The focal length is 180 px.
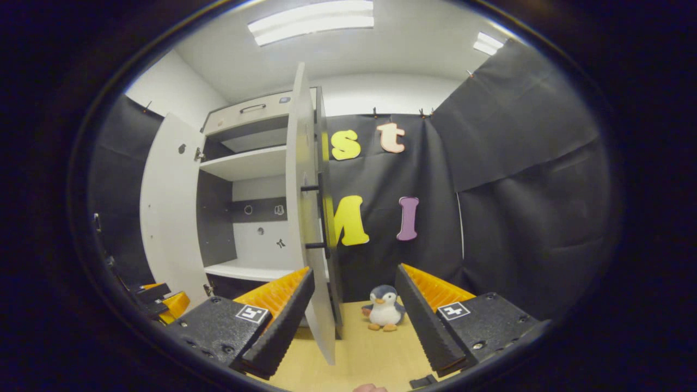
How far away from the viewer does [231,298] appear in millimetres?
564

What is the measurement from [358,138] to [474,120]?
2.446ft

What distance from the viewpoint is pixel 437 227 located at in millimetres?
969

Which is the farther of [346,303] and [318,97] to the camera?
[346,303]

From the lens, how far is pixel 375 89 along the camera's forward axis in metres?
1.37

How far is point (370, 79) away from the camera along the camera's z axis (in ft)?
4.76

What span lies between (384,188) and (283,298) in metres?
0.94

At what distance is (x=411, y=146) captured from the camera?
40.97 inches

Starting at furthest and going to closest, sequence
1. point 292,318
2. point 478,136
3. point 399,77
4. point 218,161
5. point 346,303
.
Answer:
point 399,77 → point 346,303 → point 478,136 → point 218,161 → point 292,318

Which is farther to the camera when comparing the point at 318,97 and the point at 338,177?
the point at 338,177

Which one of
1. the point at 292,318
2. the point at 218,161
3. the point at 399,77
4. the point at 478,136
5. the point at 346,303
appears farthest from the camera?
the point at 399,77

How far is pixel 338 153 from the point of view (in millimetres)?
1041

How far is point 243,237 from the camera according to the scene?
0.69 m

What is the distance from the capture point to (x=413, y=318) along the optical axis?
8.9 centimetres

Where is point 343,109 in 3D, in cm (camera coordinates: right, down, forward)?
(-4.9, -82.1, 122.0)

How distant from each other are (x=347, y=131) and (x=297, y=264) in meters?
1.06

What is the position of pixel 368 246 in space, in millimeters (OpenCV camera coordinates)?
(107, 299, 955)

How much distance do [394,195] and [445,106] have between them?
2.581 ft

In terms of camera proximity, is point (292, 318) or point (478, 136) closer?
point (292, 318)

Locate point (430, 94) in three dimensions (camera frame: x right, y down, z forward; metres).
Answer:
(0.843, -1.247, 1.362)

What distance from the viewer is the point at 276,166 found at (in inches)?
25.27

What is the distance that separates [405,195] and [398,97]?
1.07 m

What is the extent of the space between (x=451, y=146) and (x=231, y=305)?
1.21 m
